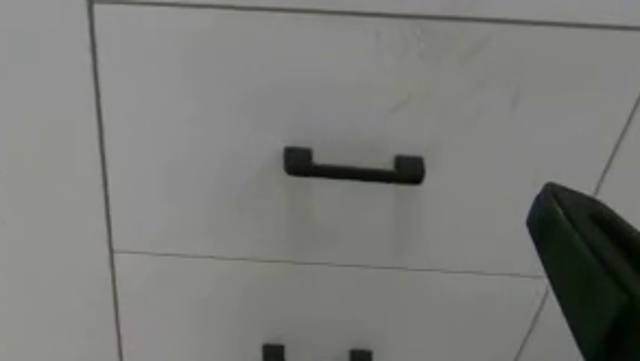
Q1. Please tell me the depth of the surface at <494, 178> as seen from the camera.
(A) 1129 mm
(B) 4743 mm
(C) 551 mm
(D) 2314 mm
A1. C

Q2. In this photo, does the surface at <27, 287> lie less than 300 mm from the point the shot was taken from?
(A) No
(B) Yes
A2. A

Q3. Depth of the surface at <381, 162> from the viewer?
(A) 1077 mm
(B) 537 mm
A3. B

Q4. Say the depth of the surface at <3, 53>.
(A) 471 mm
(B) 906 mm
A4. A

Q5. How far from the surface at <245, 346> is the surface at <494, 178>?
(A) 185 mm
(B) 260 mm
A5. B

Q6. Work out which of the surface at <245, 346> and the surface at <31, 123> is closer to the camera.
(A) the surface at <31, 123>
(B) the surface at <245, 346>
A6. A

